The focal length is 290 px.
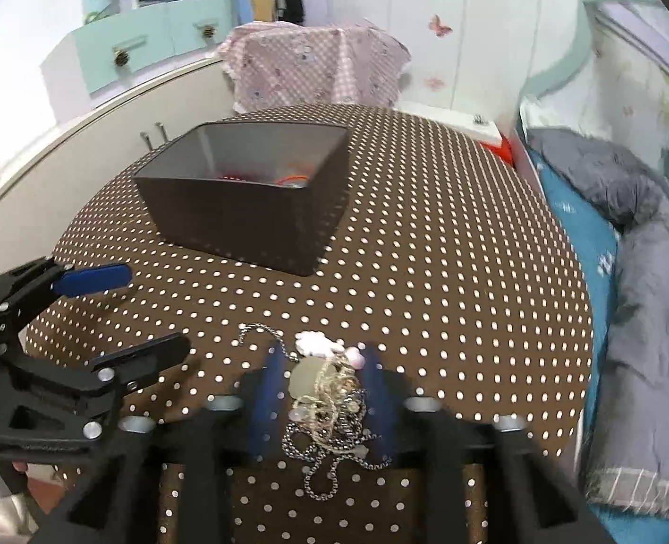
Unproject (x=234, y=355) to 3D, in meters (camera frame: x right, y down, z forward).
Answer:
(-0.055, 0.047, 0.152)

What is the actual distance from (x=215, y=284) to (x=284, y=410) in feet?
0.32

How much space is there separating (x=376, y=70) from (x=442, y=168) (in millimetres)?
1075

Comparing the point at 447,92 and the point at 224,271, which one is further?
the point at 447,92

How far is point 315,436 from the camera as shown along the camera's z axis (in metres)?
0.12

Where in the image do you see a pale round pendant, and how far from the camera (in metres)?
(304, 375), 0.140 metres

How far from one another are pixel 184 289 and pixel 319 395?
0.391 feet

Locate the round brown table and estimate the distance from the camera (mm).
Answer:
(440, 271), 191 mm

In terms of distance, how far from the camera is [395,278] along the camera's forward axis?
7.37 inches

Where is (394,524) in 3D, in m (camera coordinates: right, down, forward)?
(0.029, 0.113, 0.093)

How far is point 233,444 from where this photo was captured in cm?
6.5

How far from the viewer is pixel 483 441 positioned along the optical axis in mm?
66

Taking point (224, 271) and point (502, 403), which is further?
point (224, 271)

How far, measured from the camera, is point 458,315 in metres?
0.17

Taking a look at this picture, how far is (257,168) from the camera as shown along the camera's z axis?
245mm

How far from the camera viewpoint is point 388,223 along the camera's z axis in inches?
8.76

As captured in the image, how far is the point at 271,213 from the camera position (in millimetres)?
155

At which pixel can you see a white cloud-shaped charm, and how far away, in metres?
[316,341], 0.151 metres

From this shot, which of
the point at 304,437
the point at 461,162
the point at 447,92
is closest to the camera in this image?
the point at 304,437

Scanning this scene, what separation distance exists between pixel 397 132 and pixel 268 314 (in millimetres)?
293
